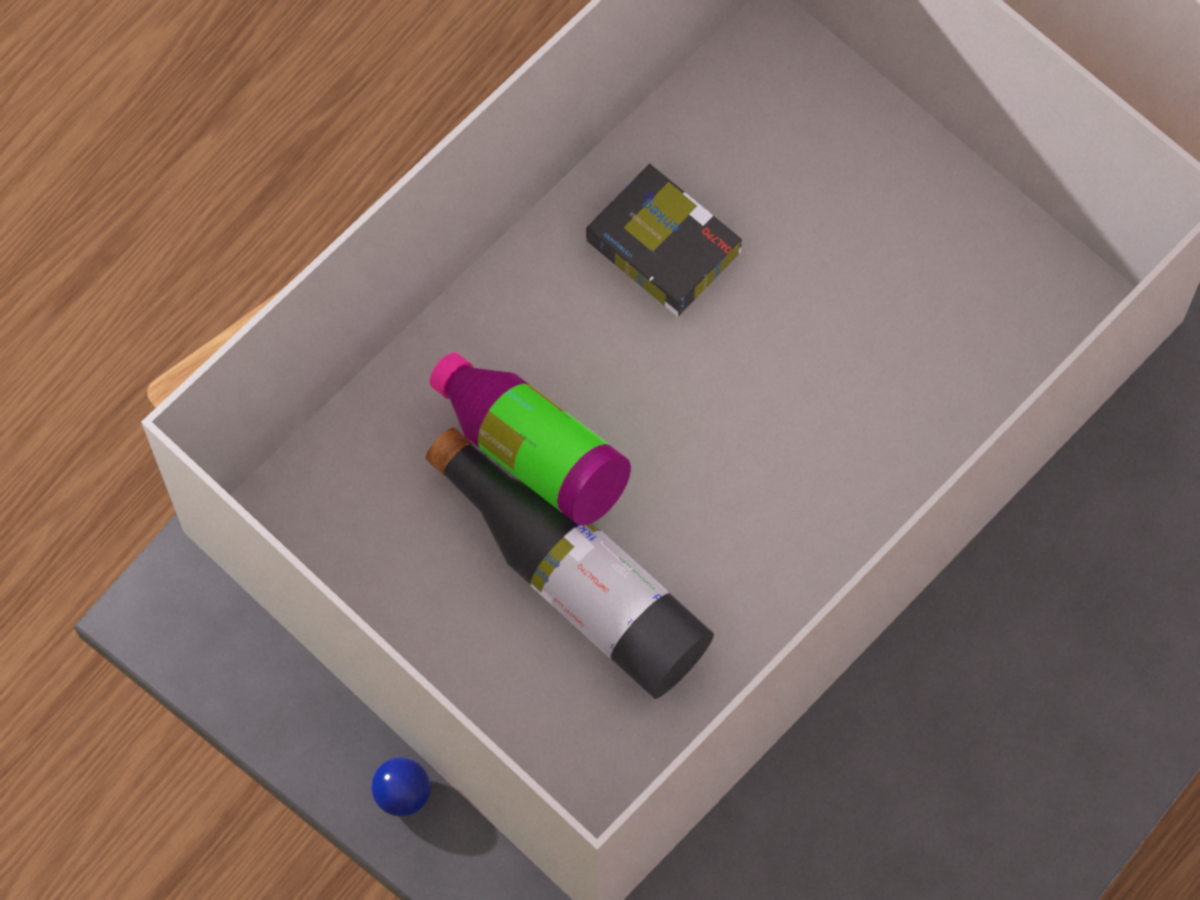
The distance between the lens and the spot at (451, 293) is 2.38 metres.
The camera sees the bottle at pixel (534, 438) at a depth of 2.24 metres.
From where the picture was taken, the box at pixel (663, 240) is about 2.36 metres away.
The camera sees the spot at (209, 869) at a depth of 2.93 metres.
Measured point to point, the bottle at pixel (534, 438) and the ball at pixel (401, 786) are 0.25 metres apart.
